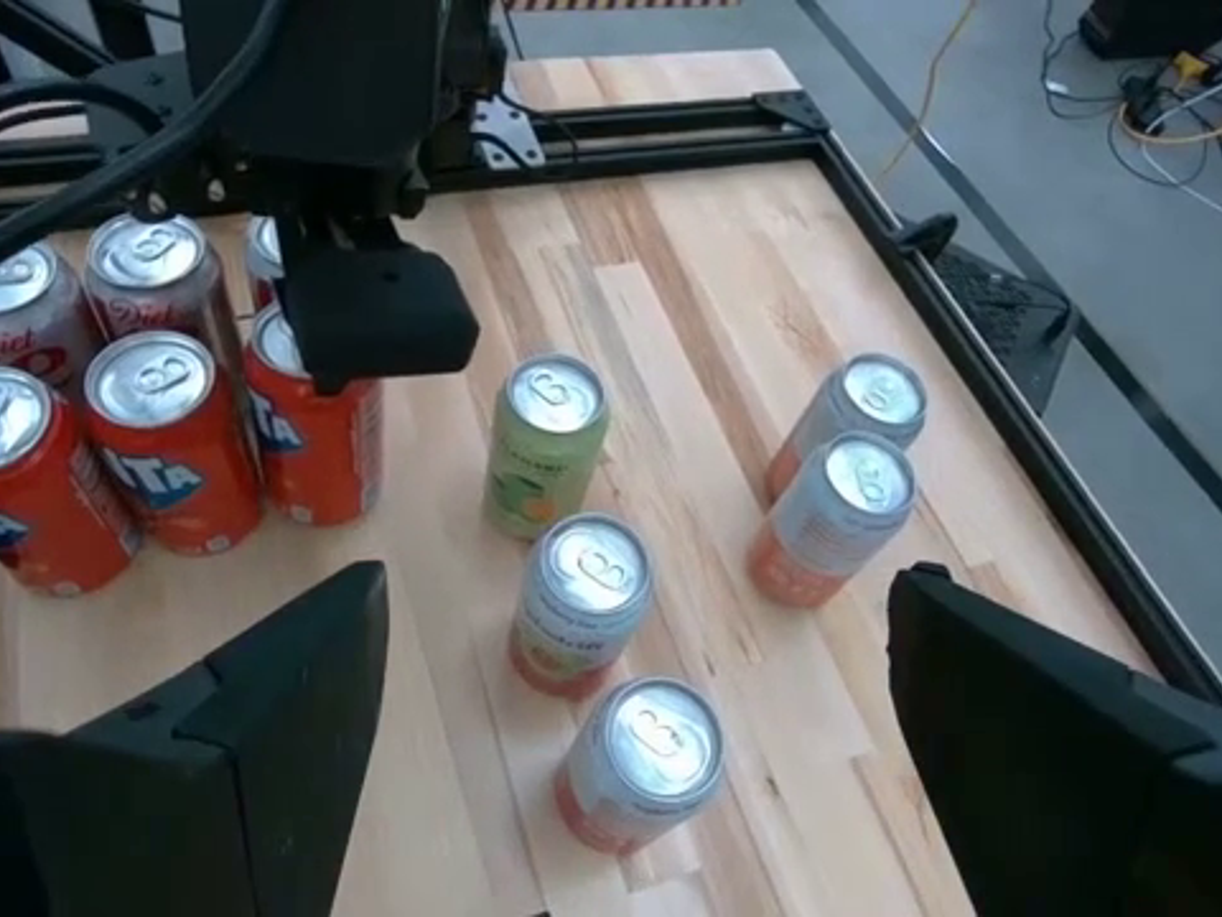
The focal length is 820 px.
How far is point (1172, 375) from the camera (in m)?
2.113
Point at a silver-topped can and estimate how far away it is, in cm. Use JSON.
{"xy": [589, 574], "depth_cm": 40.6}
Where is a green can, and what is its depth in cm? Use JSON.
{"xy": [548, 431], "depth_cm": 44.9}
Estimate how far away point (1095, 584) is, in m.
0.592
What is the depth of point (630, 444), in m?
0.597
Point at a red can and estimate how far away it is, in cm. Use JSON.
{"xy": [316, 429], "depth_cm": 39.9}
